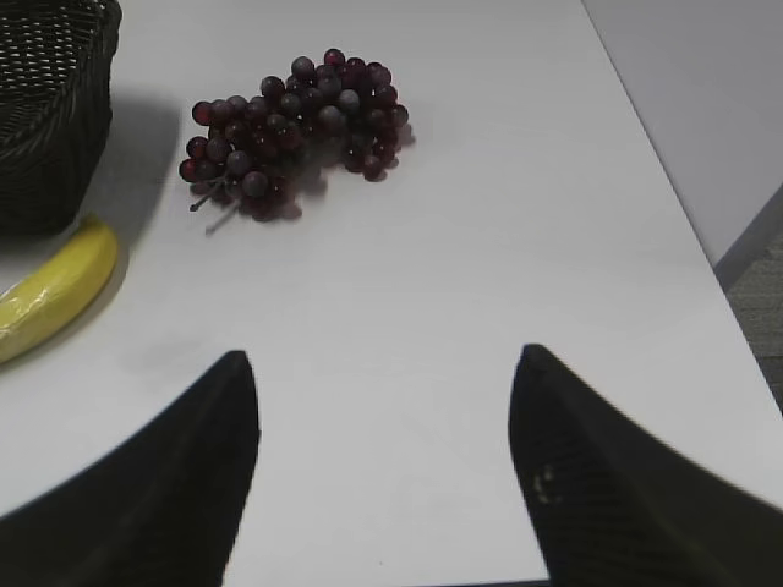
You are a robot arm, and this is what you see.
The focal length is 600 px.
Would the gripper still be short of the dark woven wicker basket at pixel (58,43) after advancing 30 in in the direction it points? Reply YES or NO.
NO
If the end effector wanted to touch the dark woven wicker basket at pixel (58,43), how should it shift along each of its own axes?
Left by 0.230 m / up by 0.042 m / forward by 0.371 m
